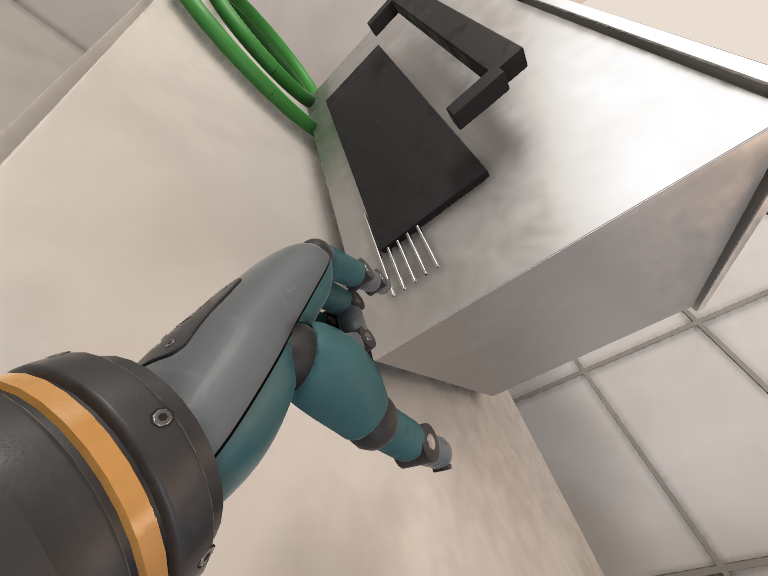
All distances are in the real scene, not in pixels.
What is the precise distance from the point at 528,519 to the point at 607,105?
713 millimetres

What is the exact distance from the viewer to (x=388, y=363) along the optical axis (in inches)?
16.39

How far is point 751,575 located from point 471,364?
1119 millimetres

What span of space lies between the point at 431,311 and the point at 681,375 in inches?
47.65

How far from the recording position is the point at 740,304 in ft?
3.31

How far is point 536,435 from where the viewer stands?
1217 mm

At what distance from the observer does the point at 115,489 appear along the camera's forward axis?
47 mm

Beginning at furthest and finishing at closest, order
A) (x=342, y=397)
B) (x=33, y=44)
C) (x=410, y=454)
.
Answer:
(x=33, y=44) > (x=410, y=454) > (x=342, y=397)

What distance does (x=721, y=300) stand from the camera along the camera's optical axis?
104.6 centimetres

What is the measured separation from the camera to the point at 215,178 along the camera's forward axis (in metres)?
0.39

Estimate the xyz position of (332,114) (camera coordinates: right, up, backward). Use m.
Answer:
(-0.124, 0.418, -0.719)

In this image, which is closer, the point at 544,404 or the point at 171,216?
the point at 171,216

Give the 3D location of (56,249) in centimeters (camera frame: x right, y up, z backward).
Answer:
(-22.5, 2.6, -20.5)

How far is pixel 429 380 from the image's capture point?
0.58 metres

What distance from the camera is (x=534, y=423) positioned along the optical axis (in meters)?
1.24

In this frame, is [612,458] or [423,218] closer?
[423,218]

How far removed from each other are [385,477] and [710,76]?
521mm

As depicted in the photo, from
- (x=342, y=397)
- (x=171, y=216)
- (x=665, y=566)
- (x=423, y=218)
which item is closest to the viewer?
(x=342, y=397)

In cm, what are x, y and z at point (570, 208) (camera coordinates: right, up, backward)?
(19.8, 8.4, -31.7)

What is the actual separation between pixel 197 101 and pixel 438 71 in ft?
1.35

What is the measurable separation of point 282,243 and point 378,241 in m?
0.14

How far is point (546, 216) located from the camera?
329mm

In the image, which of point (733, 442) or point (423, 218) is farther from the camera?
point (733, 442)
